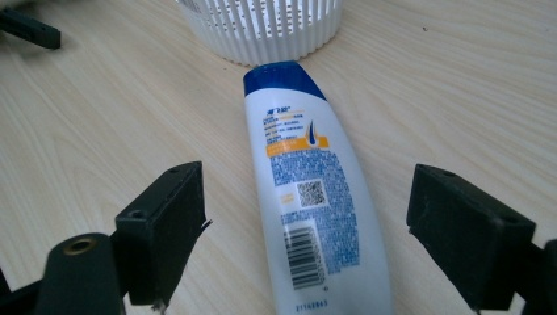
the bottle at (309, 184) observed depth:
14.6 cm
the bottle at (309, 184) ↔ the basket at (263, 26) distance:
11.7 cm
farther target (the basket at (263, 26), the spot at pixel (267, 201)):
the basket at (263, 26)
